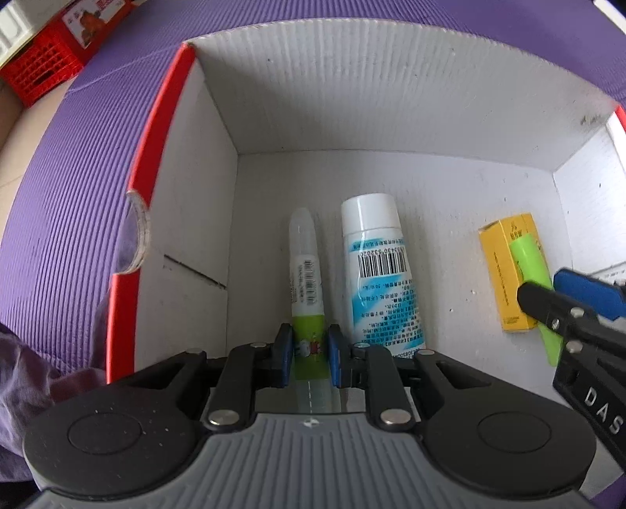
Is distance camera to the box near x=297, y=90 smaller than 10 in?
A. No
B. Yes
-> B.
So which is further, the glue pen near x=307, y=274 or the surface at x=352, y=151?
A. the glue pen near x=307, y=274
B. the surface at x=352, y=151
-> B.
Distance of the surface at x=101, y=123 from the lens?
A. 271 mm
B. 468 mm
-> A.
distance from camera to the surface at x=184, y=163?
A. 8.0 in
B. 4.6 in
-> B.
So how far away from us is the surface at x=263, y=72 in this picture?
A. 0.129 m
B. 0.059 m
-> A.
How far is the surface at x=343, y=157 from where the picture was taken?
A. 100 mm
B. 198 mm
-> B.
